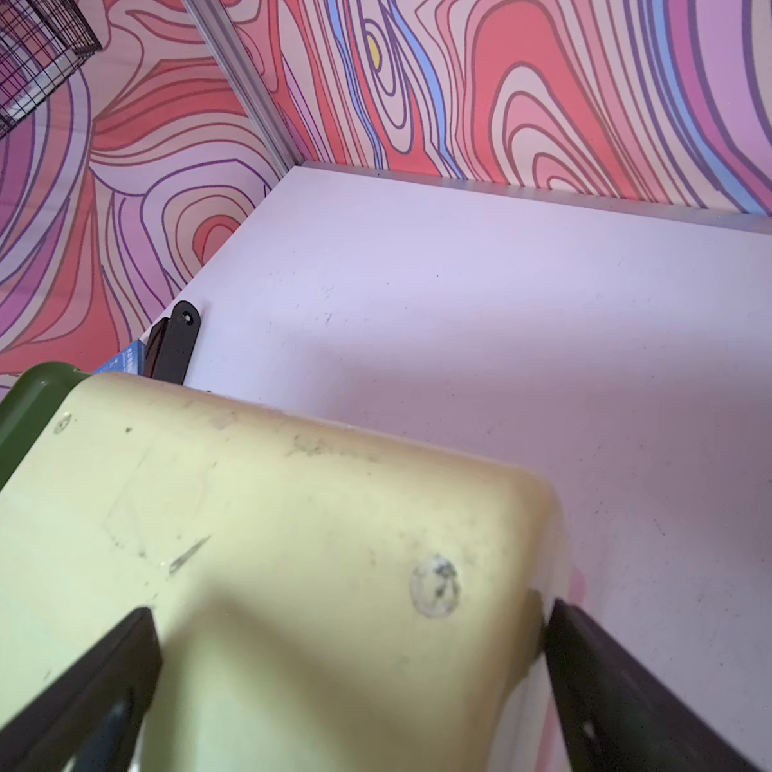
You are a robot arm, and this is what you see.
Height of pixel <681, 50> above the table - 11 centimetres
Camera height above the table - 31 centimetres
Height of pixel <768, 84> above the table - 9 centimetres
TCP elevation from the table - 22 centimetres
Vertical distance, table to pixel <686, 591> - 0 centimetres
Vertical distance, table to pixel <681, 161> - 3 centimetres
